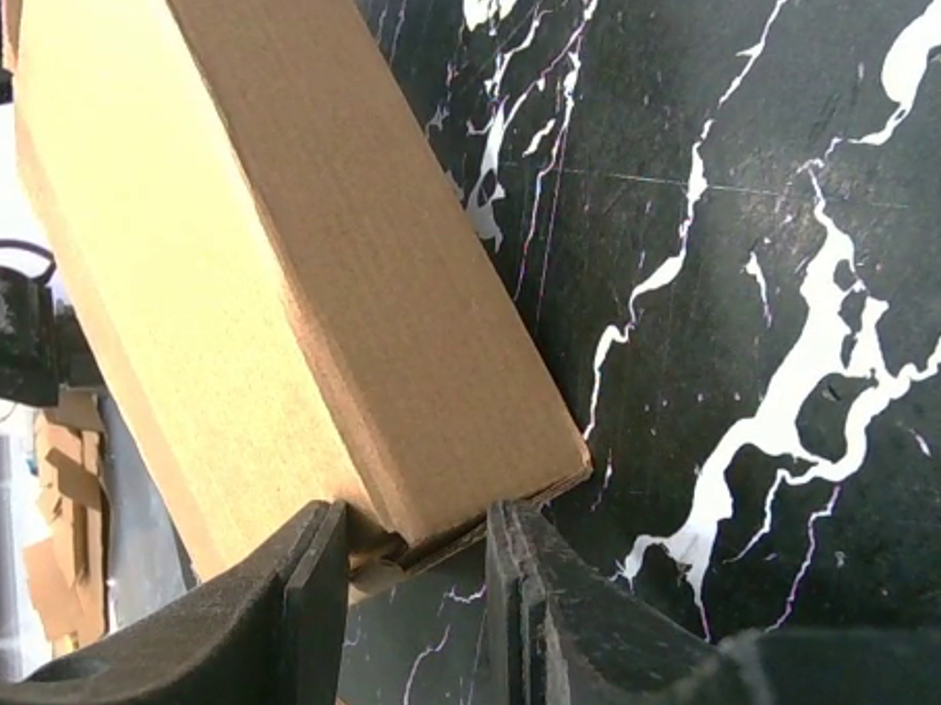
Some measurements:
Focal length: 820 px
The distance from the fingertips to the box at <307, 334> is 4 centimeters.
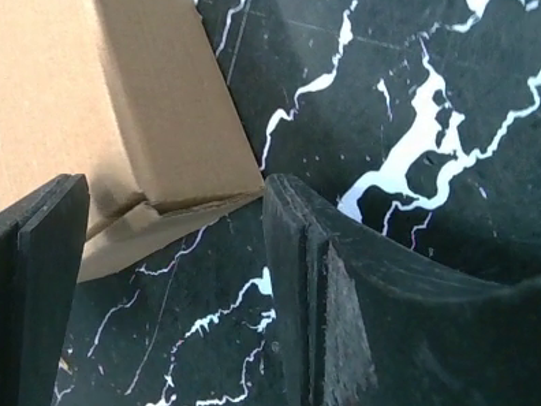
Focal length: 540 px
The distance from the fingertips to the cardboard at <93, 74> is 4 centimeters.
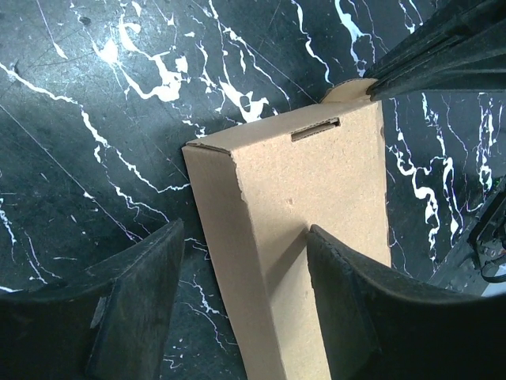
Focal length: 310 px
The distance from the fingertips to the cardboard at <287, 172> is 4 centimeters.
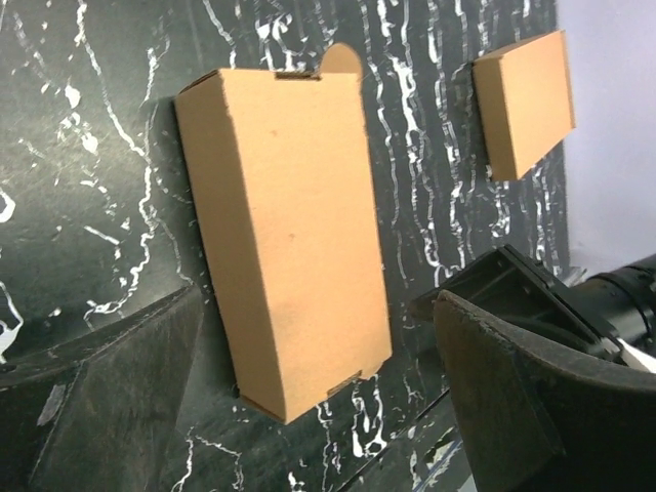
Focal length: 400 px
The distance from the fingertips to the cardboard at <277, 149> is 9 centimeters.
